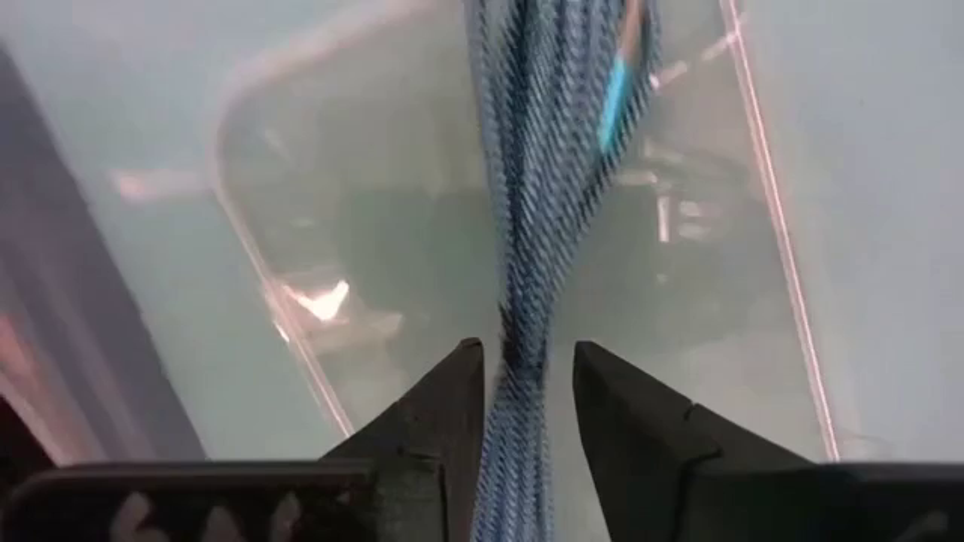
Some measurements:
What is the projected distance from the fingertips to the bin at pixel (x=273, y=303) along the approach direction? [centimetres] Format: JSON
Answer: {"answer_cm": 1.5}
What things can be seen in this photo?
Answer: A bunched piece of denim-like cloth, two gripper fingers and a clear, shiny container-like object with rounded edges are in view.
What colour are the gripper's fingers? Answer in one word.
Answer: Black
To line the hand up with the bin at pixel (x=273, y=303), how far left or right, and how far up or down? [centimetres] Format: JSON Count right and down as positive.
Answer: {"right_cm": -6.3, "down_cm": -0.7}
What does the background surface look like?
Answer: It is a pale, smooth, blue-grey surface, with something see-through and shiny on it.
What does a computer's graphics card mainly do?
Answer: It produces images for the display
